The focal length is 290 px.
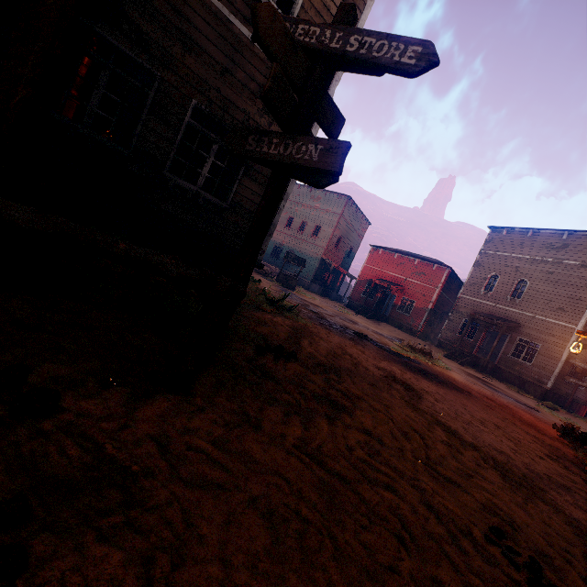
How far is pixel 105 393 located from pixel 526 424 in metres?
9.89

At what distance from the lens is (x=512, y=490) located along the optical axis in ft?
10.1

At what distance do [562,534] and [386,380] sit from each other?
305cm

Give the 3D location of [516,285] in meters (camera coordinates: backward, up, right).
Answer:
(-21.44, 0.57, 16.31)

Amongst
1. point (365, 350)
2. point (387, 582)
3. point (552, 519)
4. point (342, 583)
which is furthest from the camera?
point (365, 350)

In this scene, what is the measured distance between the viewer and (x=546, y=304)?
1945 cm

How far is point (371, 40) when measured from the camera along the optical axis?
2299 mm

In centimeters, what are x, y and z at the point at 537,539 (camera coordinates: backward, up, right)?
(-235, -197, 195)

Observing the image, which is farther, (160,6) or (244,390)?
(160,6)

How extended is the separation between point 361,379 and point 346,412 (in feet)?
5.62

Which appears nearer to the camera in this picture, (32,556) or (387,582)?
(32,556)

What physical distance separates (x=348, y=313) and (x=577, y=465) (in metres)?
13.4

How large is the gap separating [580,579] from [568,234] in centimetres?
2492

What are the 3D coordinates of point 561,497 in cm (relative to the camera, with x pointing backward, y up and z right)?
(-352, -245, 322)

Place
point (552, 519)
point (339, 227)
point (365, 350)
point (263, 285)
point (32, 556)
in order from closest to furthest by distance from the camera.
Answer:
point (32, 556) < point (552, 519) < point (365, 350) < point (263, 285) < point (339, 227)

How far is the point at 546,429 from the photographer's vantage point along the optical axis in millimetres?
8391

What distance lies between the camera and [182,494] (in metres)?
1.37

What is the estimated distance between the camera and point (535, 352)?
19.2 meters

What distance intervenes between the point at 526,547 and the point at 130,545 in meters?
2.72

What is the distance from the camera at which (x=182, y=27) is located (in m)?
5.12

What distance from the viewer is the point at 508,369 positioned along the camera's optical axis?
65.3 feet

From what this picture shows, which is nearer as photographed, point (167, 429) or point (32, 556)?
point (32, 556)

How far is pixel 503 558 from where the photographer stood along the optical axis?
1915 millimetres
